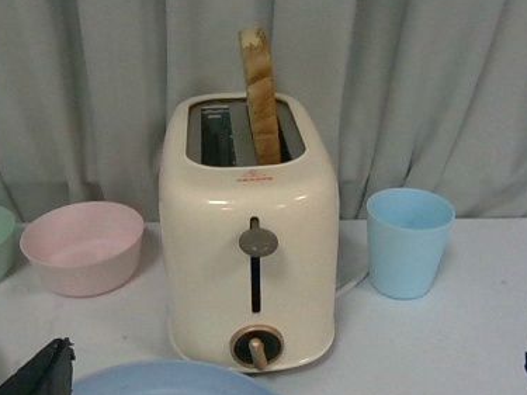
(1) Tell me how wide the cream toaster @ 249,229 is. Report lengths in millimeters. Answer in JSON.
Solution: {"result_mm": 121}
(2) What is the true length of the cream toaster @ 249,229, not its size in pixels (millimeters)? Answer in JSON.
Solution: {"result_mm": 196}
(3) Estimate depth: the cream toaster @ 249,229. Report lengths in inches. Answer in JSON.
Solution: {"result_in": 13.8}
